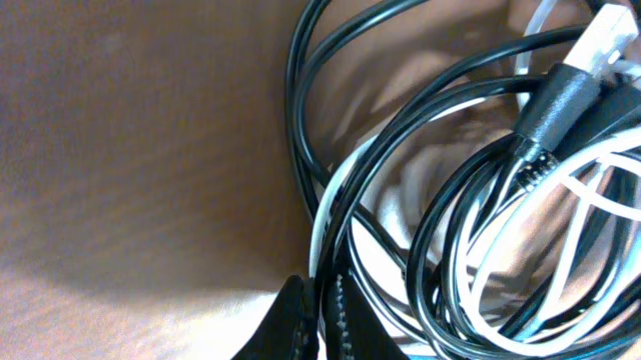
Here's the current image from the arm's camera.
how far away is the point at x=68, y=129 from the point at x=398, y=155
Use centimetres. 9
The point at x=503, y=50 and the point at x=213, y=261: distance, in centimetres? 10
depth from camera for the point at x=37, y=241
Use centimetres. 9
